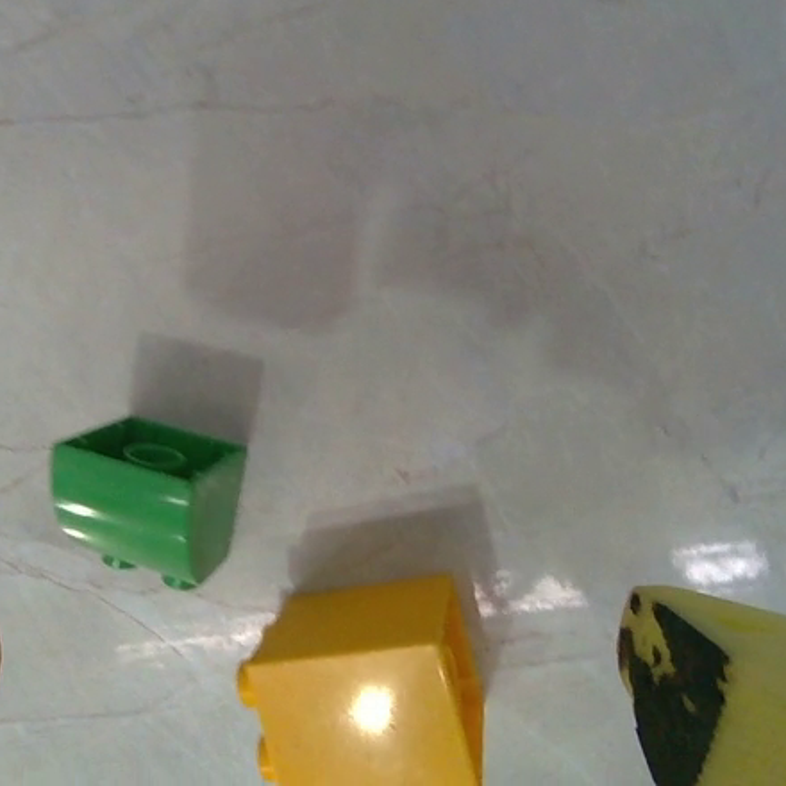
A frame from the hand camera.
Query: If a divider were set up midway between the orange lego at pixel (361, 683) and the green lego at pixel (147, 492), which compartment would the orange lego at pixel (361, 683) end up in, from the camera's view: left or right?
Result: Right
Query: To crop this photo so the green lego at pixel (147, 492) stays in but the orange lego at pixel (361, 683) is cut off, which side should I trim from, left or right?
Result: Right
